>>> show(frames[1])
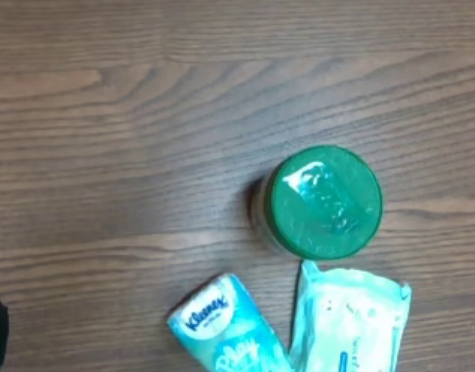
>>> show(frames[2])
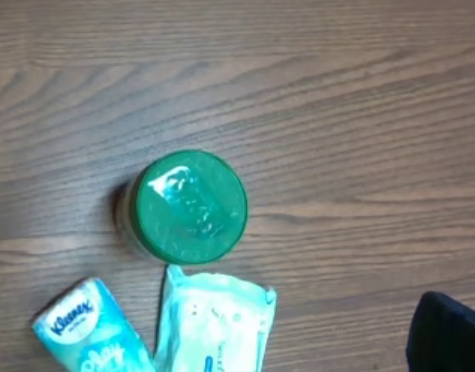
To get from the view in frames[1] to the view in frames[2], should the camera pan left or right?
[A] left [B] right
B
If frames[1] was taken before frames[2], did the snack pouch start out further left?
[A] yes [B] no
B
